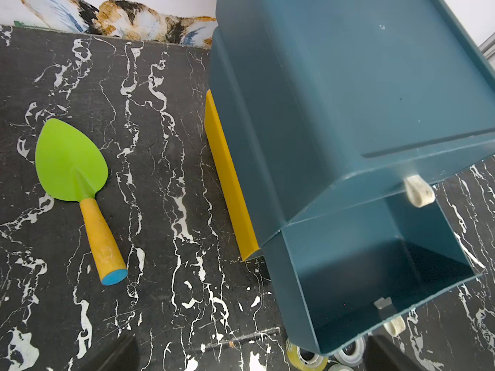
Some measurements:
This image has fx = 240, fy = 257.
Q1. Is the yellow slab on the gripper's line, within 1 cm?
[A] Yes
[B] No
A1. B

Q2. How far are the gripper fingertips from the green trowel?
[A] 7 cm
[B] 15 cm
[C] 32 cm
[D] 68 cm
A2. C

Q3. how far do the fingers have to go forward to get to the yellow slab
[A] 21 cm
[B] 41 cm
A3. A

